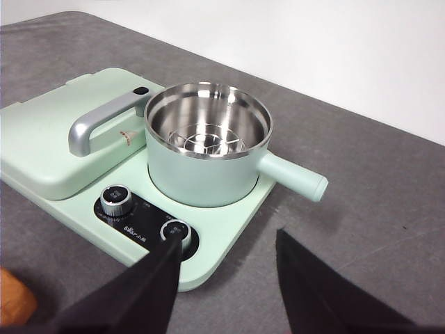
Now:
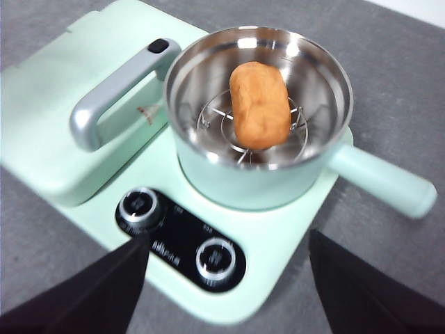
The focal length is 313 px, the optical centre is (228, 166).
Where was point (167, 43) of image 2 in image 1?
[148, 89]
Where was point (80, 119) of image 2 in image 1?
[78, 129]
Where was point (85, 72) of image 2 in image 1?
[79, 108]
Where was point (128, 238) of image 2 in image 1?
[104, 223]
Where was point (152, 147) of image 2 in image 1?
[127, 164]
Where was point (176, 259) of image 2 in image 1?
[143, 238]
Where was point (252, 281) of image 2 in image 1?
[204, 252]
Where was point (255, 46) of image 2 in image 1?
[208, 96]
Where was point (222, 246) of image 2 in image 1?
[181, 223]
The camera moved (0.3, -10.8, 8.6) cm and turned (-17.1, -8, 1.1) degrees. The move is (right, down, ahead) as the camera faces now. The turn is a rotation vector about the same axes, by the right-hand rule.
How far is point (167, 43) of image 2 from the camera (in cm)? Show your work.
Match in image 1: (148, 89)
Lens distortion: small
Without the rotation = (148, 89) rotated by (17.1, 8, -1.1) degrees = (184, -16)
Parallax in y = -16 - 43 = -59 px
Pixels from centre = -16 - 166 = -182 px
Depth = (focal length * move down - pixels from centre * move ahead) / parallax = (313 * (-10.8) - (-182) * 8.6) / (-59) = (-3380.4 - (-1565.2)) / (-59) = -1815.2 / (-59) = 30.8 cm
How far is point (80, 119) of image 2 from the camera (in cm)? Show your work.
Match in image 1: (78, 129)
Lens distortion: small
Without the rotation = (78, 129) rotated by (17.1, 8, -1.1) degrees = (118, 35)
Parallax in y = 35 - 119 = -84 px
Pixels from centre = 35 - 166 = -131 px
Depth = (focal length * move down - pixels from centre * move ahead) / parallax = (313 * (-10.8) - (-131) * 8.6) / (-84) = (-3380.4 - (-1126.6)) / (-84) = -2253.8 / (-84) = 26.8 cm
